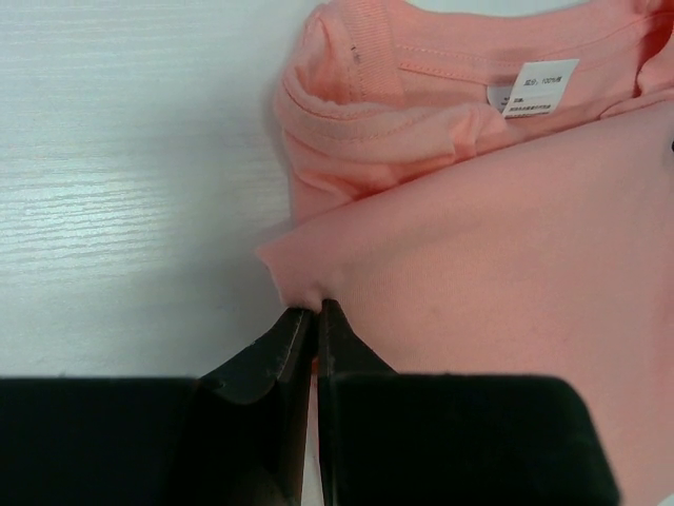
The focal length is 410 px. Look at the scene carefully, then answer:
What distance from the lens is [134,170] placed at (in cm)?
13.5

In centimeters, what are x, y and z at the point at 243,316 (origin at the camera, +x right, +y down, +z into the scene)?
(-3.3, 2.1, 15.4)

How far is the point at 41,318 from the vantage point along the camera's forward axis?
5.22 inches

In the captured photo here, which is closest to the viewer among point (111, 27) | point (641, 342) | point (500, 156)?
point (111, 27)

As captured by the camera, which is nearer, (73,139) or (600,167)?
(73,139)

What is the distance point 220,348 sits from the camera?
152mm

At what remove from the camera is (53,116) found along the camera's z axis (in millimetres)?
126

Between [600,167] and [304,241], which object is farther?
[600,167]

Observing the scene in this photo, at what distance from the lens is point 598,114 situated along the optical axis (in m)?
0.18

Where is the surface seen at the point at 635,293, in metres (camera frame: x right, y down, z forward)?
(0.151, 0.017, 0.203)

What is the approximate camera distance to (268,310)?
0.512 feet

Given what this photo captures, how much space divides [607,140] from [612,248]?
51 mm

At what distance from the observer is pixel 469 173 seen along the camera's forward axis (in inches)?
5.97

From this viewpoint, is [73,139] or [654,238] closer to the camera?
[73,139]

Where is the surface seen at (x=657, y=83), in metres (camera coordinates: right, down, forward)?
(0.151, -0.082, 0.189)

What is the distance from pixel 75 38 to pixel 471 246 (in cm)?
15.1

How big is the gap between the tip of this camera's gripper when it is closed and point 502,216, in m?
0.08

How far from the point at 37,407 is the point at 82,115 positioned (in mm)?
124

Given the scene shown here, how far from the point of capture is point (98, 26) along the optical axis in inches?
4.97

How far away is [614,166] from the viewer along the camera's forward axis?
7.01 inches

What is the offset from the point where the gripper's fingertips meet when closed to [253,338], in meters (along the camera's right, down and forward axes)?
(-0.025, 0.013, 0.006)

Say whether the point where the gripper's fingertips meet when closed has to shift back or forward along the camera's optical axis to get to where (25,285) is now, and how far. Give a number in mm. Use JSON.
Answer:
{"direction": "back", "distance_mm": 19}

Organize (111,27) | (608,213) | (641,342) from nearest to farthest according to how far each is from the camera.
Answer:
(111,27) → (608,213) → (641,342)

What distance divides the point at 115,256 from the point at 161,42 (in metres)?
0.07

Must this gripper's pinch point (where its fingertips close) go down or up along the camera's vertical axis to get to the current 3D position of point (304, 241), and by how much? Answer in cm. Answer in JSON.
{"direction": "up", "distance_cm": 2.3}

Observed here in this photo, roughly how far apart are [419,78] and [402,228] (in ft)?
0.19

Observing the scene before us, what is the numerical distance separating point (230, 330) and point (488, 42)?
0.494 ft
